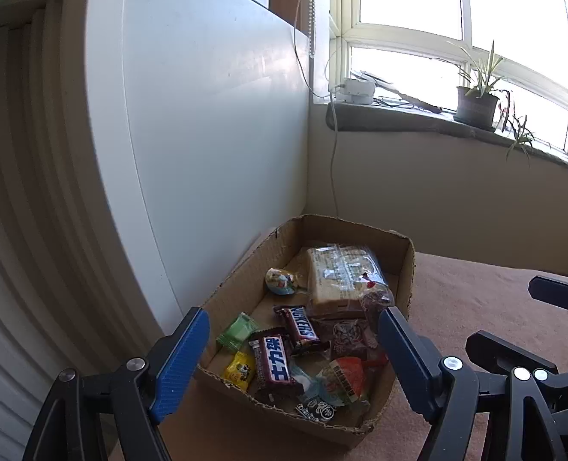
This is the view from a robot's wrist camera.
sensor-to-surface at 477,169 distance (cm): 60.7
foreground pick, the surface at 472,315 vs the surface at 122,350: surface at 472,315
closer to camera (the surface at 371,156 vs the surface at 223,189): surface at 223,189
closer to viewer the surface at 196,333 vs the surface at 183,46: surface at 196,333
